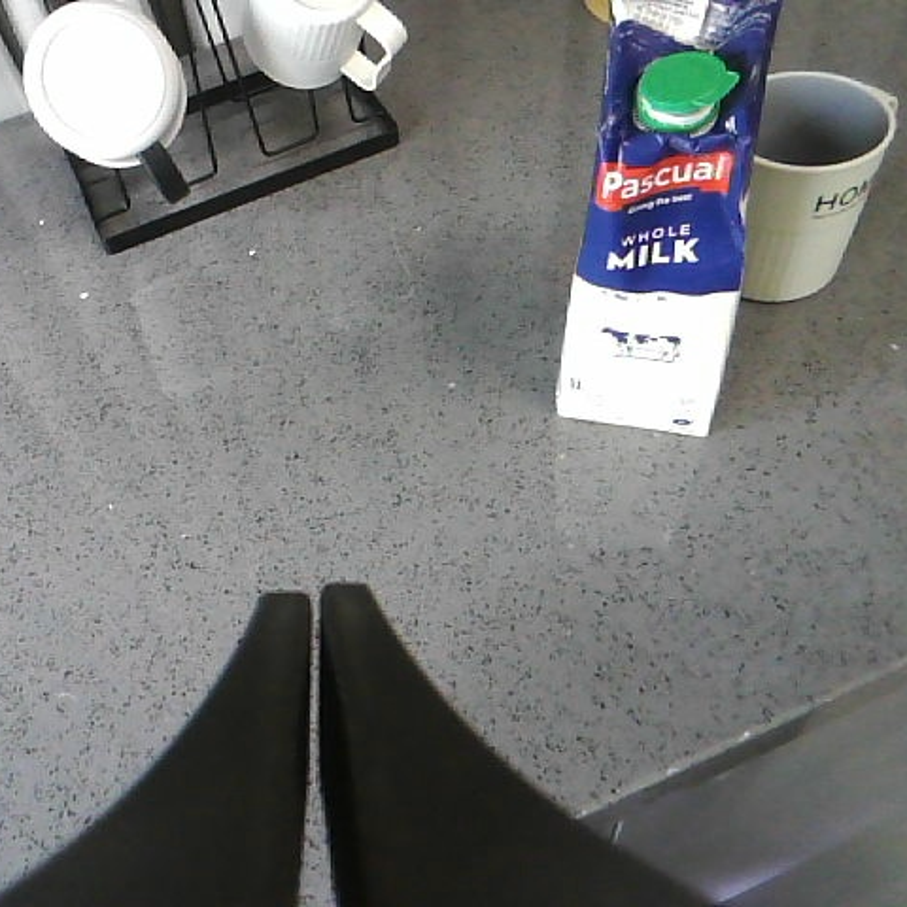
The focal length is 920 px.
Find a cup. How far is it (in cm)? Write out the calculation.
Location: (824, 136)
Endpoints: (798, 298), (836, 74)
Apparent span = sqrt((836 - 798)**2 + (298 - 74)**2) = 227 px
Actual span ~ 11.8 cm
Distance from the camera = focal length * actual span / apparent span = 920 * 11.8 / 227 = 47.8 cm
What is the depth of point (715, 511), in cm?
45.6
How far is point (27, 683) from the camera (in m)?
0.460
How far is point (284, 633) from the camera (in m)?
0.098
